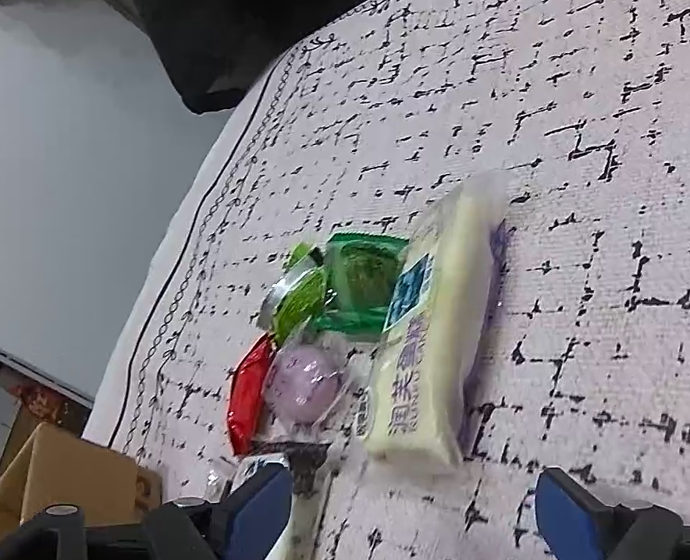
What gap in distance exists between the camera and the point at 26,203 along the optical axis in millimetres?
1258

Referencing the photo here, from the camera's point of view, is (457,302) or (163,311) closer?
(457,302)

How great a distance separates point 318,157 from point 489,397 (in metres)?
0.254

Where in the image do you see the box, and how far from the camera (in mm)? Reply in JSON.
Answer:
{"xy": [75, 493], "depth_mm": 305}

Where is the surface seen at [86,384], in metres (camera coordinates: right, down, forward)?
(-0.656, 0.246, 1.349)

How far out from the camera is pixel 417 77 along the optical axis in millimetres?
366

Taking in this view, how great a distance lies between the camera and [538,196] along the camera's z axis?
0.236m

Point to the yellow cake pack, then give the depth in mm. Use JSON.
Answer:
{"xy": [434, 345], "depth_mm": 196}

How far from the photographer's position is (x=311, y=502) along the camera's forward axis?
0.242 metres

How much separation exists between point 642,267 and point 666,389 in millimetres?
46

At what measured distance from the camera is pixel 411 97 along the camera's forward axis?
0.358 m

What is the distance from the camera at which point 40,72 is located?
126.9cm

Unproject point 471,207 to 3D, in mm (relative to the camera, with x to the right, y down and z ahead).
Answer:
(52, -31, 237)

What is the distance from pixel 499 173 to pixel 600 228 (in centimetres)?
7.5

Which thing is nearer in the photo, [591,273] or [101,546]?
[101,546]

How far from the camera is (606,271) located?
7.47 inches

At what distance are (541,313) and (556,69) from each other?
14.5cm

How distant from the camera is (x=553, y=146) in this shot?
0.247 meters

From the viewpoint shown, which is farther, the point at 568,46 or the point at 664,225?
the point at 568,46
